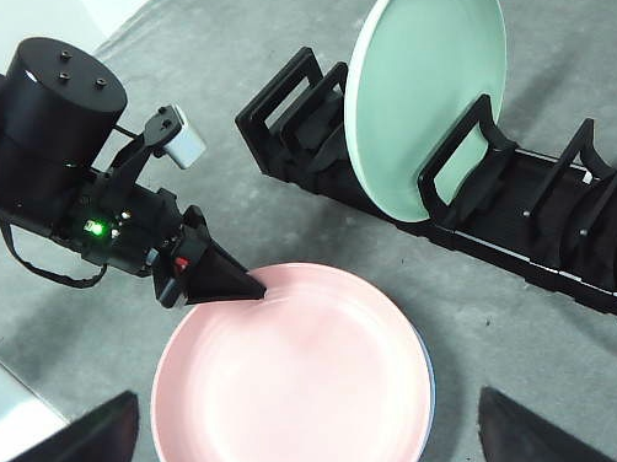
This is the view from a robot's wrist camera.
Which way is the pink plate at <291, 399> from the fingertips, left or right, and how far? 1.4 centimeters to the left to line up with the pink plate at <291, 399>.
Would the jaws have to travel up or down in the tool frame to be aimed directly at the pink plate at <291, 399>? To aim directly at the pink plate at <291, 399>, the end effector must shift, in its own frame, down.
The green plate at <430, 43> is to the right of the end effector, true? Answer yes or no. Yes.
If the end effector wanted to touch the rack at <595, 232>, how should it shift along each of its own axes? The TCP reaches the rack at <595, 232> after a tool-frame translation of 20.1 centimeters to the right, 4.2 centimeters down and 27.0 centimeters forward.
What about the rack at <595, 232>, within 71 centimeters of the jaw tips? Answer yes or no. Yes.
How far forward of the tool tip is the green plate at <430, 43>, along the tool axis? About 37.1 centimeters.
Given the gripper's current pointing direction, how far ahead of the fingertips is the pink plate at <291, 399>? 27.4 centimeters from the fingertips.
